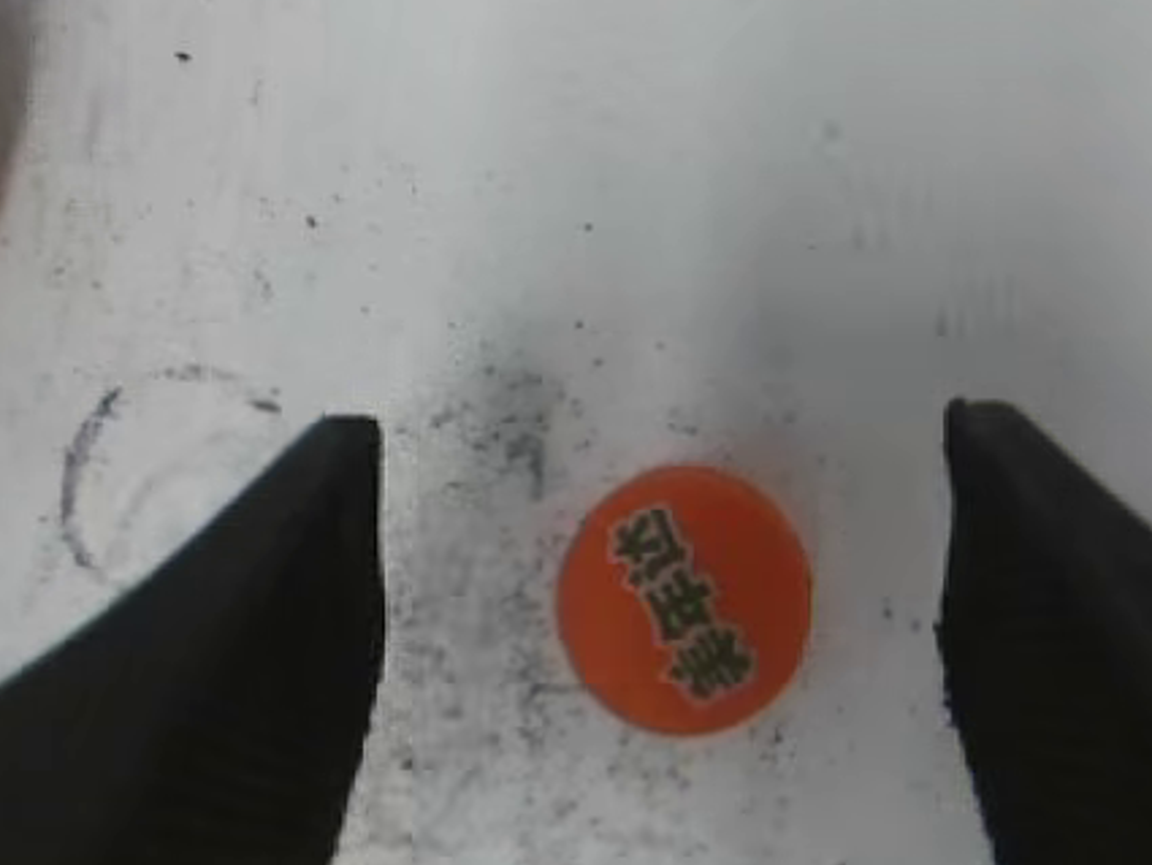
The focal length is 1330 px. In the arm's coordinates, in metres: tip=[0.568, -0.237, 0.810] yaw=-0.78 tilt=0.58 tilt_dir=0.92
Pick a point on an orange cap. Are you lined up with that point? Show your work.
Orange cap: at (687, 570)
Going straight down, the gripper lands at: (682, 507)
Gap right in the picture: about 0.000 m
Gap up in the picture: about -0.007 m
Picture right, in the arm's axes = (cos(yaw), sin(yaw)) = (cos(-0.78), sin(-0.78)) = (0.711, -0.703)
Picture up, in the arm's axes = (-sin(yaw), cos(yaw)) = (0.703, 0.711)
Move = gap right * picture right + gap up * picture up = 0.000 * (0.711, -0.703) + (-0.007) * (0.703, 0.711) = (-0.005, -0.005) m
Goal = tip + move = (0.568, -0.237) + (-0.005, -0.005) = (0.563, -0.242) m
Length of the move = sqrt((-0.005)^2 + (-0.005)^2) = 0.007 m
Lined up (within 0.02 m)? 0.007 < 0.02, so yes
